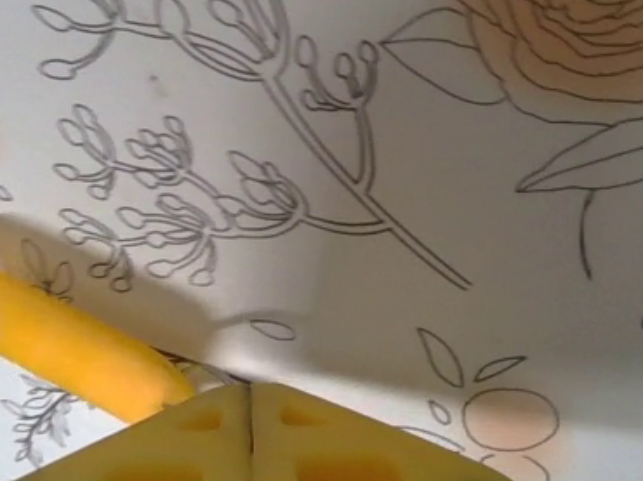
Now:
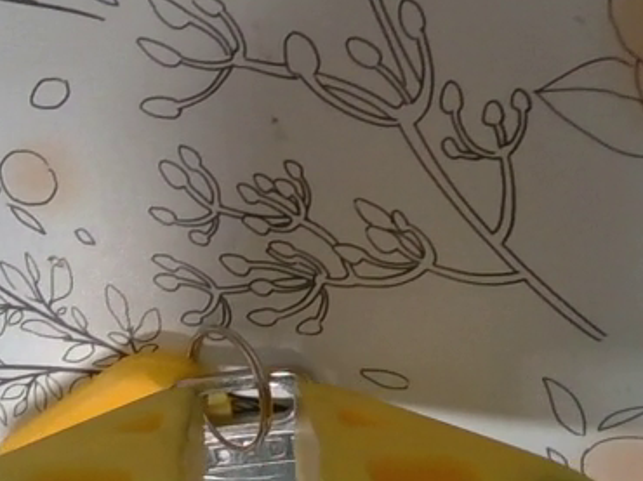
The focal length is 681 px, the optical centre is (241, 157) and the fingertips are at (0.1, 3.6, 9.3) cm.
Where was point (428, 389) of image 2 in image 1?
[313, 340]
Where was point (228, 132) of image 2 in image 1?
[115, 91]
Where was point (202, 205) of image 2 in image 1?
[98, 161]
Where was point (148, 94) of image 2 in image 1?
[45, 57]
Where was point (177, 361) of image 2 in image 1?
[91, 314]
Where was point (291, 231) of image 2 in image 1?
[176, 184]
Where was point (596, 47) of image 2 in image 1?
out of view
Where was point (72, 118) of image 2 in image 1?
out of view
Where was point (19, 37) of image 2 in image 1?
out of view
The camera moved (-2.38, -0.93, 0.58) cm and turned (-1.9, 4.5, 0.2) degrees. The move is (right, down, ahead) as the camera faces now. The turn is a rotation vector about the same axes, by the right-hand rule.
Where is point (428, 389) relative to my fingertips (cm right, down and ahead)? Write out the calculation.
Match in image 1: (313, 340)
Lens distortion: small
Corrected for the turn = (313, 340) rotated by (1.9, -4.5, -0.2) degrees = (259, 315)
Parallax in x = 259 - 428 = -169 px
Pixels from centre = 259 - 241 = 18 px
Depth = (focal length * move right - pixels from centre * move ahead) / parallax = (681 * (-2.38) - 18 * 0.58) / (-169) = (-1620.78 - 10.44) / (-169) = -1631.22 / (-169) = 9.7 cm
Right of the camera = (x - centre x) * depth / focal length = (428 - 241) * 9.7 / 681 = 2.7 cm
Down from the camera = (y - centre y) * depth / focal length = (389 - 157) * 9.7 / 681 = 3.3 cm
Offset = (right, down, depth) - fingertips = (2.7, 3.3, 9.7) - (0.1, 3.6, 9.3) = (2.6, -0.3, 0.4) cm
If I closed now, would that point be between the fingertips? maybe
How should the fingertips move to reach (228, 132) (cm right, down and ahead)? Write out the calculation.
Match in image 1: (115, 91)
Lens distortion: small
Corrected for the turn = (115, 91) rotated by (1.9, -4.5, -0.2) degrees = (58, 67)
Parallax in x = 58 - 228 = -170 px
Pixels from centre = 58 - 241 = -183 px
Depth = (focal length * move right - pixels from centre * move ahead) / parallax = (681 * (-2.38) - (-183) * 0.58) / (-170) = (-1620.78 - (-106.14)) / (-170) = -1514.64 / (-170) = 8.9 cm
Right of the camera = (x - centre x) * depth / focal length = (228 - 241) * 8.9 / 681 = -0.2 cm
Down from the camera = (y - centre y) * depth / focal length = (132 - 157) * 8.9 / 681 = -0.3 cm
Offset = (right, down, depth) - fingertips = (-0.2, -0.3, 8.9) - (0.1, 3.6, 9.3) = (-0.3, -3.9, -0.4) cm
If I closed now, would that point be between the fingertips? no
